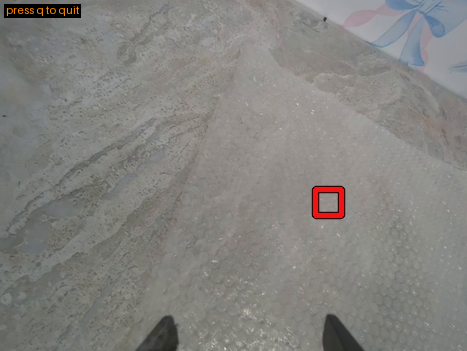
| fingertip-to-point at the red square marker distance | 21.6 centimeters |
